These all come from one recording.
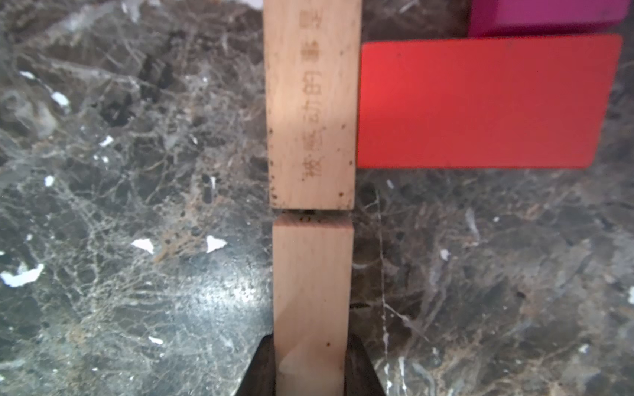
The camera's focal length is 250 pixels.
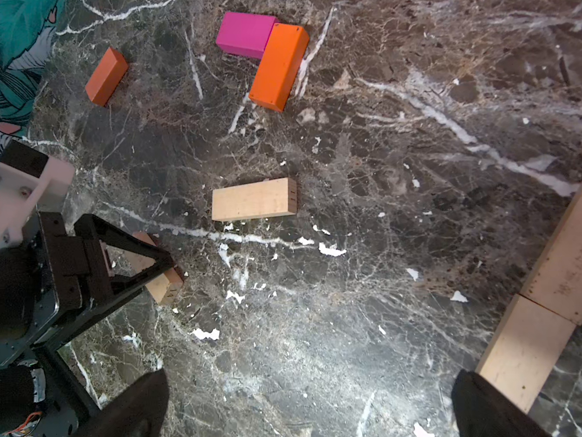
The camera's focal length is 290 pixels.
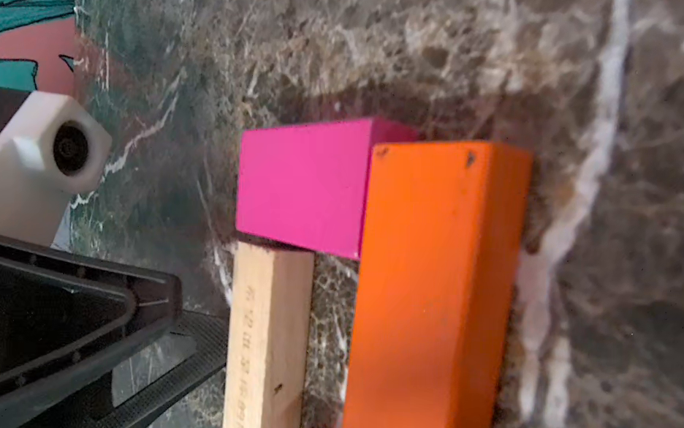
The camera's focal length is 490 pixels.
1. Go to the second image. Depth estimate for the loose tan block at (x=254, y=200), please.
9.2 inches.
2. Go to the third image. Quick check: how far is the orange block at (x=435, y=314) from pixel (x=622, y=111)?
1.7 inches.
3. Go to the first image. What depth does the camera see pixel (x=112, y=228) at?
3.6 inches.
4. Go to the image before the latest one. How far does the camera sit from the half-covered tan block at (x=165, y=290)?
10.7 inches.
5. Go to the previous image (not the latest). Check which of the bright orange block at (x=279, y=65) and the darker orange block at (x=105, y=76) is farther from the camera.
The darker orange block.
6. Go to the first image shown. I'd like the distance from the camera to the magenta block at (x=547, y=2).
2.4 inches.
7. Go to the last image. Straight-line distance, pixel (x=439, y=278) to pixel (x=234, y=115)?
5.0 inches.
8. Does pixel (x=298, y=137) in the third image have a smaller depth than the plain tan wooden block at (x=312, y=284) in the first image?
No.
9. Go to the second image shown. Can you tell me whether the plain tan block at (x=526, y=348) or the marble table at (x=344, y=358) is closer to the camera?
The plain tan block.
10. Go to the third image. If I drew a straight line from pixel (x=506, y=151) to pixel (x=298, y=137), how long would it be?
2.3 inches.
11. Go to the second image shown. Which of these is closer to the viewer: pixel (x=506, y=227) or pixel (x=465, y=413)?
Pixel (x=465, y=413).
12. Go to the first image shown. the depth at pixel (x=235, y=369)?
4.0 inches.
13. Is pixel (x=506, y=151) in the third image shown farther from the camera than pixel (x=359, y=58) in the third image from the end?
Yes.
